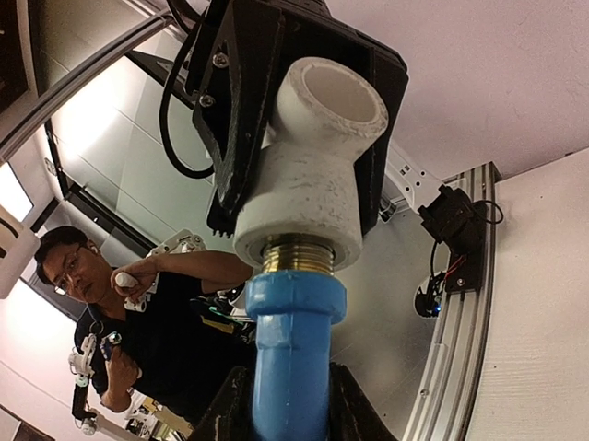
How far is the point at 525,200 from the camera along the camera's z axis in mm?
491

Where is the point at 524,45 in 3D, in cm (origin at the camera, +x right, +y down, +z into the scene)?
(37.7, -28.5, 37.0)

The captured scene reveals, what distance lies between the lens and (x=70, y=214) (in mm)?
3590

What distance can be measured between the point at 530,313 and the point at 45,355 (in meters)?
5.019

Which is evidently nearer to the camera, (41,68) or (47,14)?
(47,14)

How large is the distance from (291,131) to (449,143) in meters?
0.625

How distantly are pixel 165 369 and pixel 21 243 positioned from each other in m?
0.646

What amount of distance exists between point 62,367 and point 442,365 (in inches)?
189.93

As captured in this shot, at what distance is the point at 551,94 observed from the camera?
0.403 m

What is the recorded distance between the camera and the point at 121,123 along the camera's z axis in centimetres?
174.8

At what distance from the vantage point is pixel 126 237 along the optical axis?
12.273 feet

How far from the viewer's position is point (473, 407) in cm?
35.2

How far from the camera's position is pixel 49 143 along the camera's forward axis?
2.444 metres

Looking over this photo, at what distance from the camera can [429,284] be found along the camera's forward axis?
0.559 metres

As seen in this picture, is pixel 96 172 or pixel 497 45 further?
pixel 96 172

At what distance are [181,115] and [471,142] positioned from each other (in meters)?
1.312

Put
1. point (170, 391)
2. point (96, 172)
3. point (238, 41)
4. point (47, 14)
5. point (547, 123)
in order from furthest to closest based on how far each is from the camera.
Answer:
point (96, 172) → point (47, 14) → point (170, 391) → point (547, 123) → point (238, 41)

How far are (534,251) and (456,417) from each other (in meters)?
0.289

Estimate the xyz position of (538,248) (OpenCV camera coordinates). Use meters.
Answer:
(0.403, 0.045, 0.416)

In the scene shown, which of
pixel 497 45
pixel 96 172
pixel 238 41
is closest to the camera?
pixel 238 41

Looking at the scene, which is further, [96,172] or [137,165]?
[96,172]

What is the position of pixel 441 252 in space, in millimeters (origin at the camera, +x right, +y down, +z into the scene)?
(297, 65, 591)

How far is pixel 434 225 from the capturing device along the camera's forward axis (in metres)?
0.473
